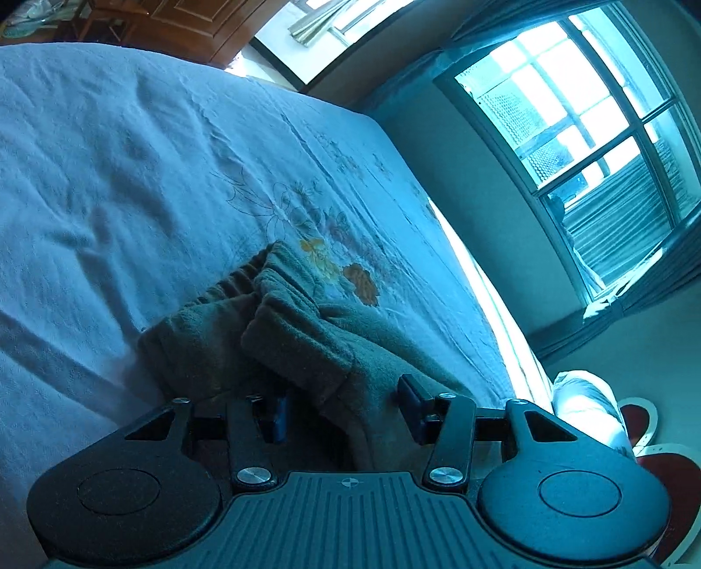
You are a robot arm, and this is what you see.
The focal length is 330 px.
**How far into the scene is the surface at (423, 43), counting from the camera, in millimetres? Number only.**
1191

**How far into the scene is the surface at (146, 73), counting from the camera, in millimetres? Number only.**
222

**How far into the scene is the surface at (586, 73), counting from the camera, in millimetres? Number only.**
1140

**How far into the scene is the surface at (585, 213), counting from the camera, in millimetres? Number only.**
1983

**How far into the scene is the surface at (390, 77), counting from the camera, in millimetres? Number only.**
1292

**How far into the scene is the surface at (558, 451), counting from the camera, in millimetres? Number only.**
62

